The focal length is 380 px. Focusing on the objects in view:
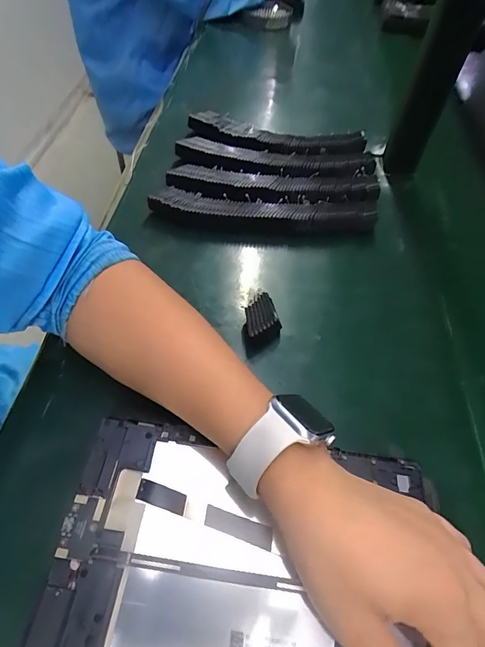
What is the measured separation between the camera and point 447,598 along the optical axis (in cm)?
18.5

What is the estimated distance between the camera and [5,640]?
0.230 m

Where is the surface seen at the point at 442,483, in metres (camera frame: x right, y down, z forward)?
(0.158, 0.127, 0.302)

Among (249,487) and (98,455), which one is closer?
(249,487)

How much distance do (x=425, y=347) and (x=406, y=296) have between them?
6.9 cm

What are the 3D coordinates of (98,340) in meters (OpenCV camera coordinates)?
(-0.108, 0.012, 0.286)

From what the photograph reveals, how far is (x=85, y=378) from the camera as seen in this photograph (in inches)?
13.39

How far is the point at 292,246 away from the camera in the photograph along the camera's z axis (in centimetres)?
45.7

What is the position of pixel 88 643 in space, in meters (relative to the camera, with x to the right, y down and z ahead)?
(-0.087, 0.181, 0.216)

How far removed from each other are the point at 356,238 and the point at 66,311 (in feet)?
1.137

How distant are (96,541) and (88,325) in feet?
0.479

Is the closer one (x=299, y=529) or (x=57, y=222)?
(x=299, y=529)

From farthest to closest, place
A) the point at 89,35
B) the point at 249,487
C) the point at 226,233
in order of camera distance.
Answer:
the point at 89,35 > the point at 226,233 > the point at 249,487

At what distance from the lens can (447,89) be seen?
0.609 metres

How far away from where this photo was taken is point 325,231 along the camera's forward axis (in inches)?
18.59

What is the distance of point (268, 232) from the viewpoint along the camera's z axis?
44.6 cm

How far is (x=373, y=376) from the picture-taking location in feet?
1.185

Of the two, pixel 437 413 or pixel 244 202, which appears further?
pixel 244 202

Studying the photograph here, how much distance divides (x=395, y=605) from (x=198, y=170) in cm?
45.5

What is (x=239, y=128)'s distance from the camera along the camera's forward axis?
517 millimetres

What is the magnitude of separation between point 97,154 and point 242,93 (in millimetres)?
1684

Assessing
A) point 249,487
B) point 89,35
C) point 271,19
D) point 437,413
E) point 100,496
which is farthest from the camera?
point 89,35

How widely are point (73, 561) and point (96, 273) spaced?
0.622 feet
